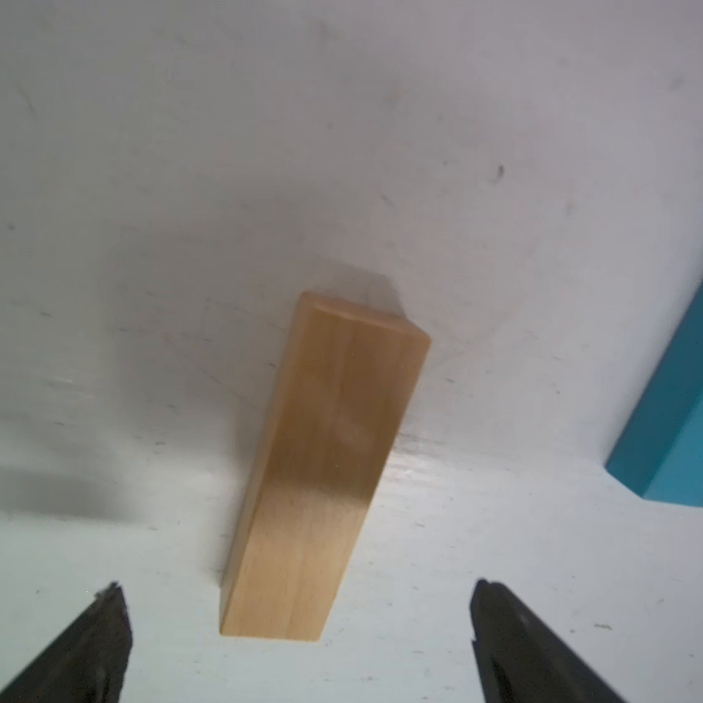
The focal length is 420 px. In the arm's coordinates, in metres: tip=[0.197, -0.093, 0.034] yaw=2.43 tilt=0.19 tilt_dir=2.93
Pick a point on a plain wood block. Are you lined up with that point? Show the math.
Plain wood block: pixel (325, 465)
Spot straight below the gripper: (299, 549)
Offset right in the picture ~ 0.007 m
Offset up in the picture ~ 0.024 m
Picture right, in the arm's axes = (cos(yaw), sin(yaw)) = (cos(2.43), sin(2.43)) = (-0.757, 0.653)
Picture up, in the arm's axes = (-sin(yaw), cos(yaw)) = (-0.653, -0.757)
Move = offset right * picture right + offset up * picture up = 0.007 * (-0.757, 0.653) + 0.024 * (-0.653, -0.757) = (-0.021, -0.014) m
New position = tip + move = (0.197, -0.093) + (-0.021, -0.014) = (0.176, -0.107) m
Length of the move = sqrt((-0.021)**2 + (-0.014)**2) = 0.025 m
Lined up (within 0.02 m)? 0.025 >= 0.02, so no
